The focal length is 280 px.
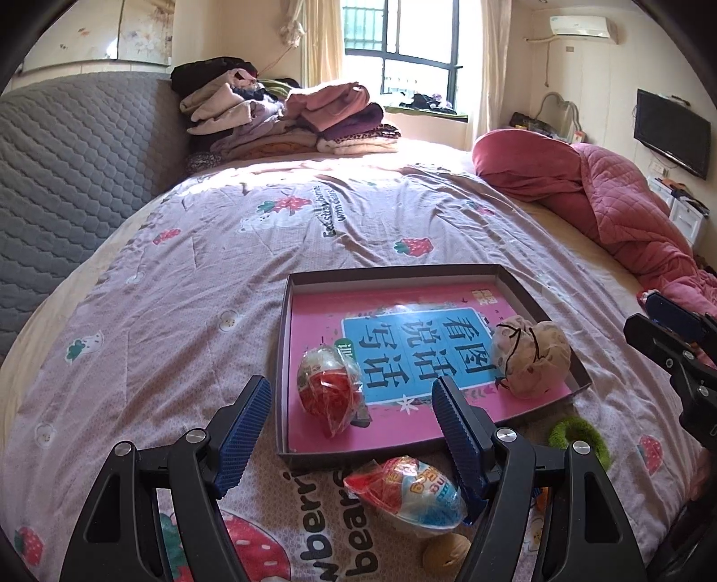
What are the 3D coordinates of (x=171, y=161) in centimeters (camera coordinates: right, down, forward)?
(-75.5, -60.0, 84.0)

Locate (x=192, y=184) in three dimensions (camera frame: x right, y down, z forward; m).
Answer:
(-0.517, -0.392, 0.711)

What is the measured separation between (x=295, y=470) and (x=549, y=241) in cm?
60.1

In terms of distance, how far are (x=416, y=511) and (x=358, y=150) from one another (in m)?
1.212

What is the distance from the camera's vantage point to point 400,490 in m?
0.135

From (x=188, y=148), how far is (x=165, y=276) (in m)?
1.001

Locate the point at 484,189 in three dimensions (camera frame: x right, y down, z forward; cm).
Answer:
(36.1, -32.7, 65.6)

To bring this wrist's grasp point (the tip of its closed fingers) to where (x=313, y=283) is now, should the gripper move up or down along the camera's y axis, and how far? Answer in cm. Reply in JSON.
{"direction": "up", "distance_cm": 6.5}

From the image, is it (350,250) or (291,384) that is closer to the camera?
(291,384)

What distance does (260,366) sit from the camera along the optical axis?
0.260m

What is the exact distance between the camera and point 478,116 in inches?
83.46

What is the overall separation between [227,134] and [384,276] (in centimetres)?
111.5

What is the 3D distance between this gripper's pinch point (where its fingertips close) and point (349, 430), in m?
0.105

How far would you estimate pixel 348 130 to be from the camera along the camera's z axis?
1.002 metres

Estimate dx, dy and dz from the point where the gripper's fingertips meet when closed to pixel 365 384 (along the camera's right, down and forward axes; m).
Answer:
(0.011, 0.037, 0.119)

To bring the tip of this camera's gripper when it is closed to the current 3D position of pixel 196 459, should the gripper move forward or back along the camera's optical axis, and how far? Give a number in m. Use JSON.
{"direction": "back", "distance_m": 0.069}

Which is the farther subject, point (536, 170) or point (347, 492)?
point (536, 170)

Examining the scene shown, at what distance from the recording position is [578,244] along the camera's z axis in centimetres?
53.4

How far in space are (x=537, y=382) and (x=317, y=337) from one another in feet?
0.761

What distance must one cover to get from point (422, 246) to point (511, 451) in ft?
1.387

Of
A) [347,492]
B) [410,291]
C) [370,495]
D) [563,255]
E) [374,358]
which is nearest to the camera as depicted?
[370,495]

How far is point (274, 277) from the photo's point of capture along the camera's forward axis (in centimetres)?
37.2

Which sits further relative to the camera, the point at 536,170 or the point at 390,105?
the point at 390,105

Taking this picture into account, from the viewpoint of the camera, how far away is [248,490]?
0.170 m

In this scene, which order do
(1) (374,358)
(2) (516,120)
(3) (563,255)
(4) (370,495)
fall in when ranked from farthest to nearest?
(2) (516,120) → (3) (563,255) → (1) (374,358) → (4) (370,495)

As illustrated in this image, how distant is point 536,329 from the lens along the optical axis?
23.2cm

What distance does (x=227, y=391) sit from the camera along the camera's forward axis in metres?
0.234
